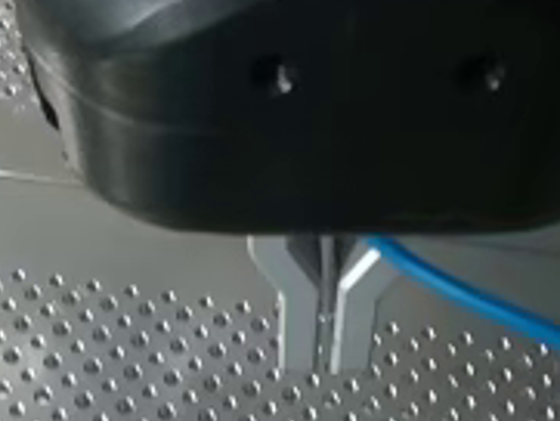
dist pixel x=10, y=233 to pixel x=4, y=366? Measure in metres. It comes to 0.087 m.
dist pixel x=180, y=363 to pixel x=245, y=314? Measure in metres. It comes to 0.047 m.
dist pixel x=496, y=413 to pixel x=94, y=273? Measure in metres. It comes to 0.221 m.
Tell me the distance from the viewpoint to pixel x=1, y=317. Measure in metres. Depth: 0.472 m.
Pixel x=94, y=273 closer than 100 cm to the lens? Yes.
